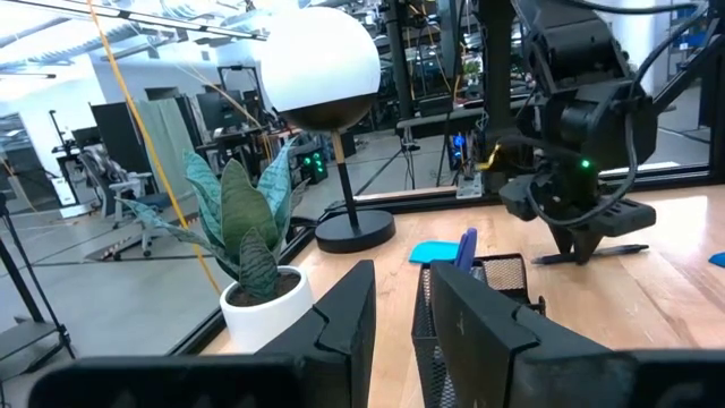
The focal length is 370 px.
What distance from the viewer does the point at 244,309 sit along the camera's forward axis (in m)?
0.368

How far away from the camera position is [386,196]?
2.995ft

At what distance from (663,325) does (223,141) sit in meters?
4.987

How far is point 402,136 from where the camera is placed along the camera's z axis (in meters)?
1.325

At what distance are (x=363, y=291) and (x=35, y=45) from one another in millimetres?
6798

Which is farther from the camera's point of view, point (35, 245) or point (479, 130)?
point (35, 245)

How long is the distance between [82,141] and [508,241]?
602.2cm

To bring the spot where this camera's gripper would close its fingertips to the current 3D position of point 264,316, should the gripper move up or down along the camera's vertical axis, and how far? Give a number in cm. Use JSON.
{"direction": "down", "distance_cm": 9.1}

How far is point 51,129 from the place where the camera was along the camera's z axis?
503.5 centimetres

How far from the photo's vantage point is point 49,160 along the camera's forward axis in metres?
5.059

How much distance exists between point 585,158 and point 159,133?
5716 millimetres

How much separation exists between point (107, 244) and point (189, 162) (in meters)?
4.508

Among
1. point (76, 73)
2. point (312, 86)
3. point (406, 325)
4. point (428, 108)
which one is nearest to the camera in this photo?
point (406, 325)

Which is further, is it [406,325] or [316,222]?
[316,222]

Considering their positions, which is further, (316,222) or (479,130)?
(316,222)

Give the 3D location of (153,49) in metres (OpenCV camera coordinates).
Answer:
(-2.913, -2.176, 4.984)

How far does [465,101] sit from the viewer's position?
1.294m

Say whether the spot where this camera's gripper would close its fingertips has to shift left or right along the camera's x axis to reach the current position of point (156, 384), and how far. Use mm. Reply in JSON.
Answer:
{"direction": "left", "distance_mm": 30}

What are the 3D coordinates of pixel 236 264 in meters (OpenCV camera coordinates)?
(-0.132, 0.058, 0.374)

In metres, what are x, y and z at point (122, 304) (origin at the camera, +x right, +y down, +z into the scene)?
(-1.769, 0.701, 2.646)

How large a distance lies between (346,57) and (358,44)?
3.5 cm

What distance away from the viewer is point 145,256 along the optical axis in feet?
11.766

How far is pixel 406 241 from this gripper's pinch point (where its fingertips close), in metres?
0.536

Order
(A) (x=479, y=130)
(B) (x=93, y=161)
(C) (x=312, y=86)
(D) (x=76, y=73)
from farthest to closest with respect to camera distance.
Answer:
(D) (x=76, y=73) → (B) (x=93, y=161) → (A) (x=479, y=130) → (C) (x=312, y=86)

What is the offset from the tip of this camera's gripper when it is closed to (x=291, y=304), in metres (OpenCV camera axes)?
(-0.088, 0.082, 0.274)

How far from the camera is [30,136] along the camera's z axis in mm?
4995

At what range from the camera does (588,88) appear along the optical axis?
1.112 ft
